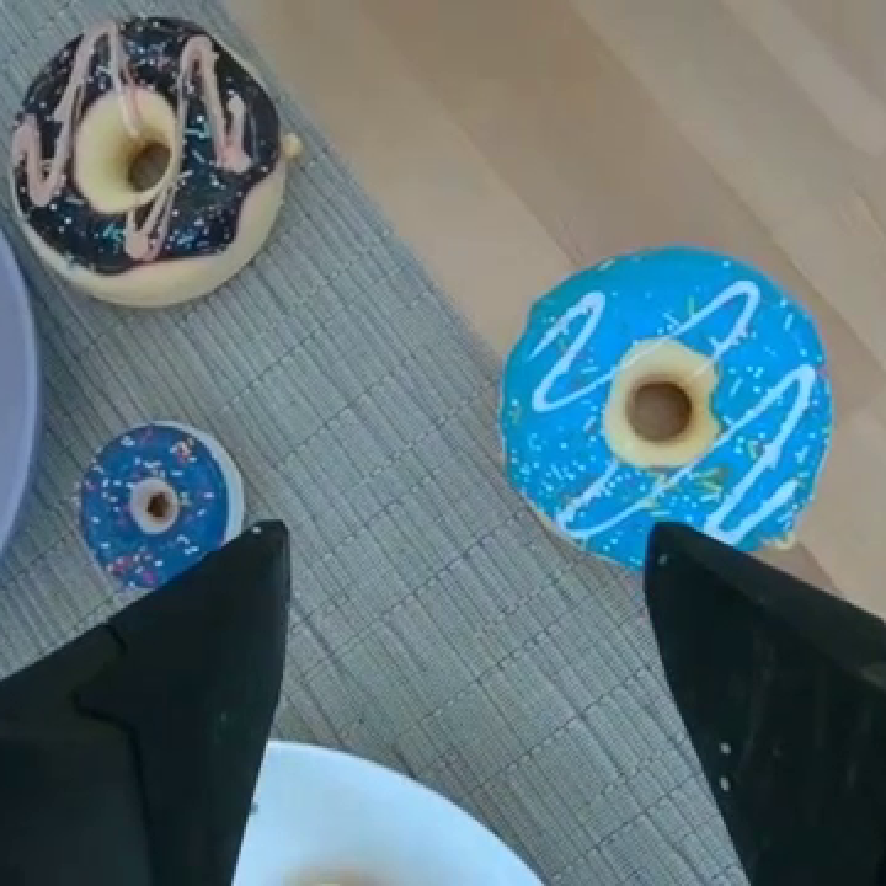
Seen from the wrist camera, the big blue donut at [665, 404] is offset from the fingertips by 6.0 cm right.
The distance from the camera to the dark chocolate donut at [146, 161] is 24.7 cm.
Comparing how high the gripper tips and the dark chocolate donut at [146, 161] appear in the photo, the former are lower.
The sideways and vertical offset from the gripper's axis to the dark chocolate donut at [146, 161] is 8.9 cm left and 5.2 cm up.
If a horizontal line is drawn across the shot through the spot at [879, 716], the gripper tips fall above it.
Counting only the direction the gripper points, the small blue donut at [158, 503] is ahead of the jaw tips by 11.7 cm.
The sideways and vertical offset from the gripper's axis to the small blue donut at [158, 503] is 8.1 cm left and 4.3 cm down.
